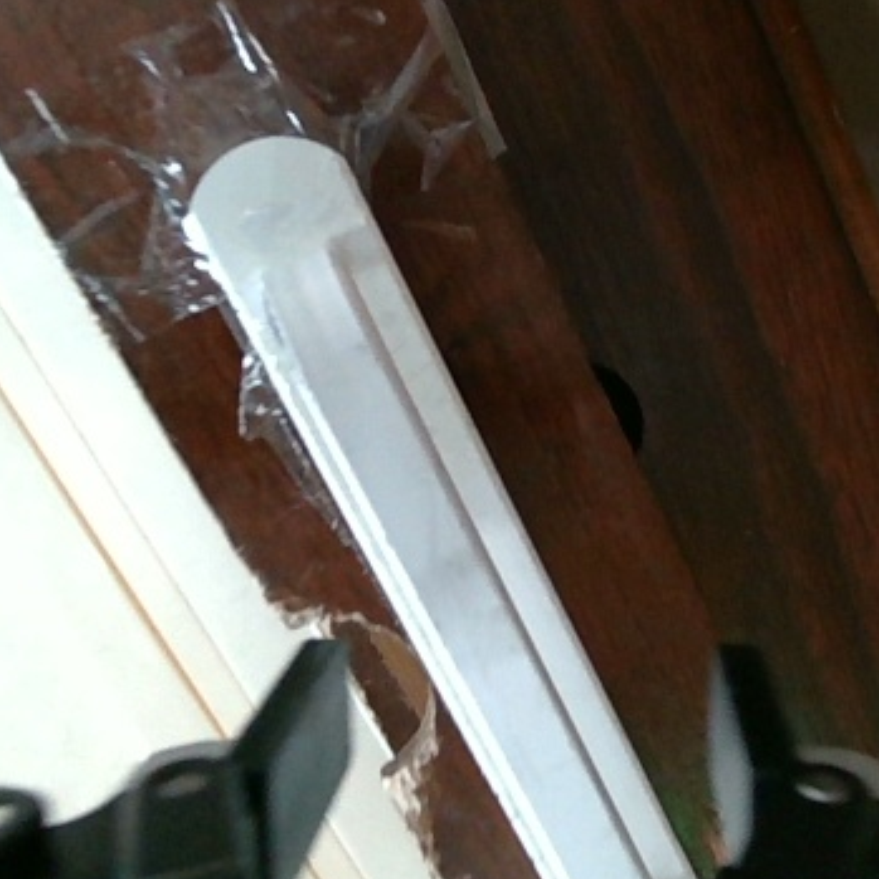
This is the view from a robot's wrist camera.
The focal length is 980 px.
The gap from the gripper tips to the white bar handle is around four centimetres.
